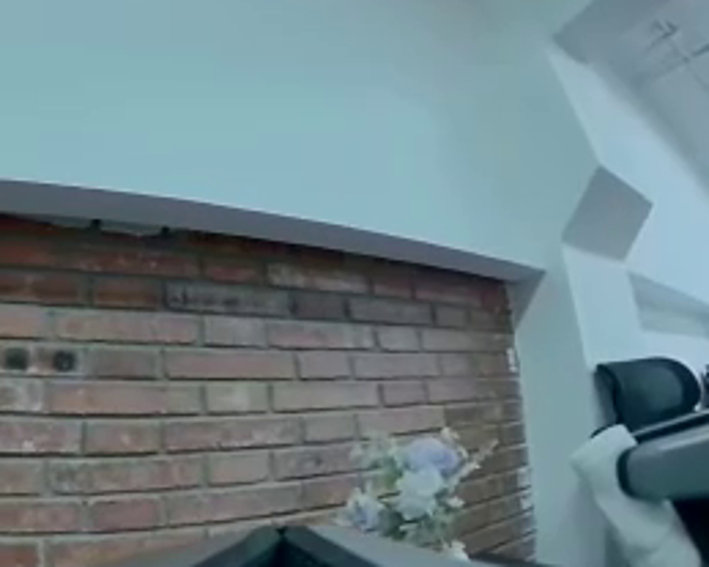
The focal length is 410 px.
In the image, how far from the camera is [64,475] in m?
0.443

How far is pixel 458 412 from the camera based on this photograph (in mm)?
892

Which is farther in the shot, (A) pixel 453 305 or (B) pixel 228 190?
(A) pixel 453 305

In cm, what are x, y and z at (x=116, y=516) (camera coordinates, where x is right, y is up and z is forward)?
(-32.5, -33.3, 46.5)

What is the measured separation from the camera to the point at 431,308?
93.9 cm

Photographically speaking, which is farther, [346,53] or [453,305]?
[453,305]

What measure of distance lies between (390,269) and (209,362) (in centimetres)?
44.6

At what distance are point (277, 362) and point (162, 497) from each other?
0.946 feet

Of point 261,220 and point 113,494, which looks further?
point 261,220

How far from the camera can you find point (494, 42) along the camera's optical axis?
1.176 meters

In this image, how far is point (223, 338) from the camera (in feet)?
2.116

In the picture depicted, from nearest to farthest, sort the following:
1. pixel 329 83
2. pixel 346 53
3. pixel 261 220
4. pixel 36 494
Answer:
pixel 36 494 → pixel 261 220 → pixel 329 83 → pixel 346 53

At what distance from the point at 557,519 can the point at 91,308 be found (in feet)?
3.583

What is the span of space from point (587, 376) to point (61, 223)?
3.607ft

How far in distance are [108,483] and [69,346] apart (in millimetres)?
210

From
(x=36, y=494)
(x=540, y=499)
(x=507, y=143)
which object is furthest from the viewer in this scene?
(x=507, y=143)

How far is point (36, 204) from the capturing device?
0.466m

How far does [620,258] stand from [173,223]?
1252mm

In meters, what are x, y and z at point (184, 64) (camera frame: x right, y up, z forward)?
(-0.268, 0.374, 0.609)

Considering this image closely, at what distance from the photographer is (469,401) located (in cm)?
92.0

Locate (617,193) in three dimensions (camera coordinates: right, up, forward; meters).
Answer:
(0.695, 0.239, 1.038)

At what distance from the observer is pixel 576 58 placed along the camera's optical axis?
1198 mm

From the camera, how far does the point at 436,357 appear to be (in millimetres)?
902
